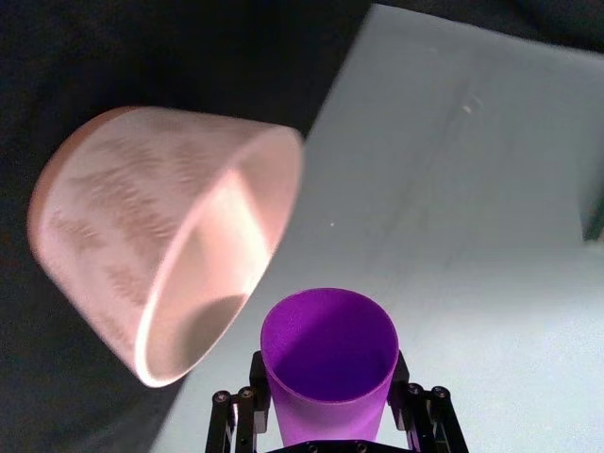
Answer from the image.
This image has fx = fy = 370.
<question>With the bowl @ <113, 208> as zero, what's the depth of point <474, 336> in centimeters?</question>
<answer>56.1</answer>
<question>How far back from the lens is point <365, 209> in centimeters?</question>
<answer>74.2</answer>
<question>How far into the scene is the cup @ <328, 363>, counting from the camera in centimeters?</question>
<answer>16.4</answer>
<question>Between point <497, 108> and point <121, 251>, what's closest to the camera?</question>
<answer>point <121, 251></answer>
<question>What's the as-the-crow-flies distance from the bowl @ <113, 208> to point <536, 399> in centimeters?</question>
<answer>79.7</answer>
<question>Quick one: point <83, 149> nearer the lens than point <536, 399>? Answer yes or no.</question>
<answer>Yes</answer>
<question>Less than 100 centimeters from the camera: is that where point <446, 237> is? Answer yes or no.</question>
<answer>Yes</answer>
